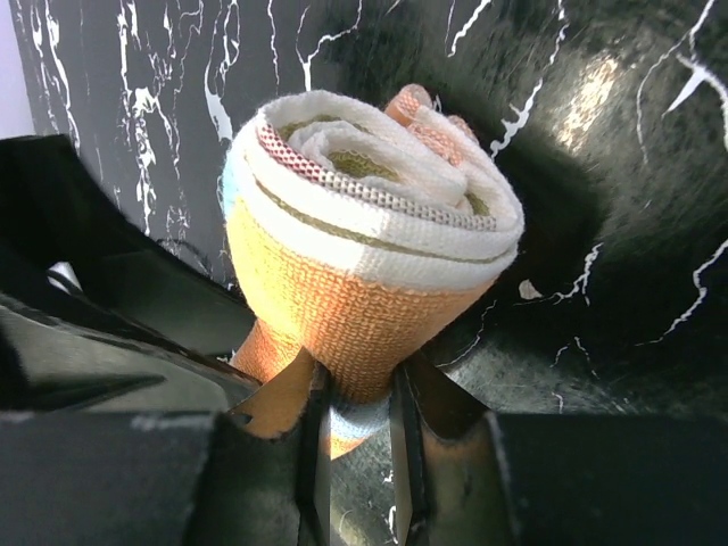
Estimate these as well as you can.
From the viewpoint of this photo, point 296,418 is 2.9 inches away.
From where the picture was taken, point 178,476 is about 1.3 inches away.
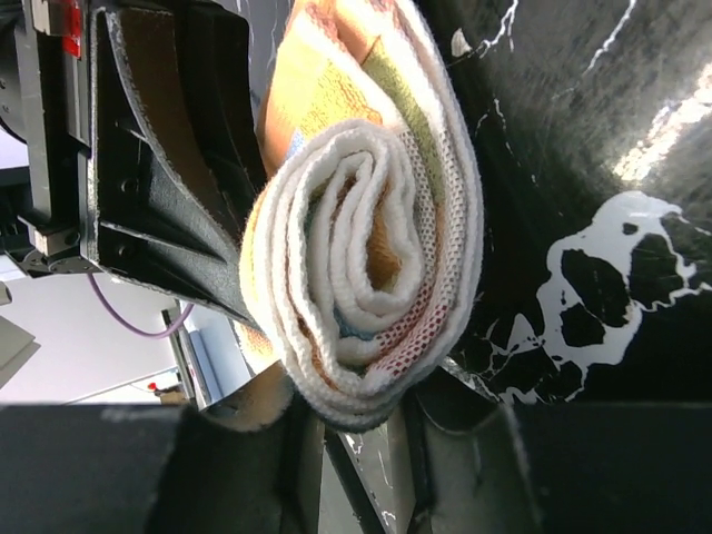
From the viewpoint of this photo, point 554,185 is 3.5 inches away.
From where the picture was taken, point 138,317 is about 83.8 inches away.
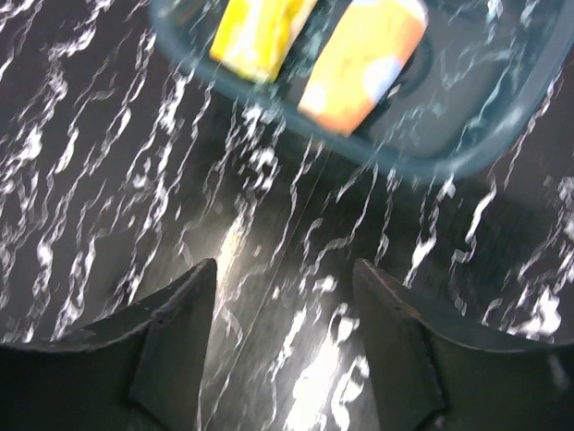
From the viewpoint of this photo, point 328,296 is 14.7 inches away.
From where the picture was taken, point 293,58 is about 15.9 inches away.
